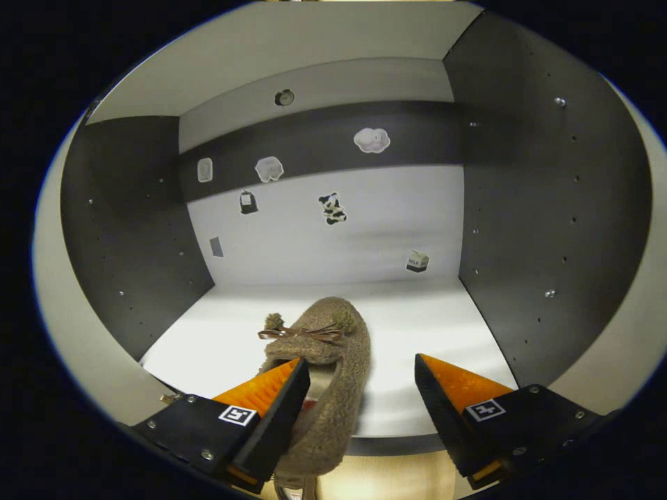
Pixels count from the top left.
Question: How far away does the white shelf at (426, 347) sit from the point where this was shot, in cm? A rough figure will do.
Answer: 21 centimetres

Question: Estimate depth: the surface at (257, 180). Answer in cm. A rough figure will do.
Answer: 34 centimetres

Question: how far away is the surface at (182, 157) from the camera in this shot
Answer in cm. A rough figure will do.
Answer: 33 centimetres

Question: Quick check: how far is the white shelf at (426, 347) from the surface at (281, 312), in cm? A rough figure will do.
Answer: 22 centimetres

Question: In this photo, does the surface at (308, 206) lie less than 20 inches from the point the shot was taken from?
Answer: yes

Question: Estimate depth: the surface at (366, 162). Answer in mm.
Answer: 298 millimetres

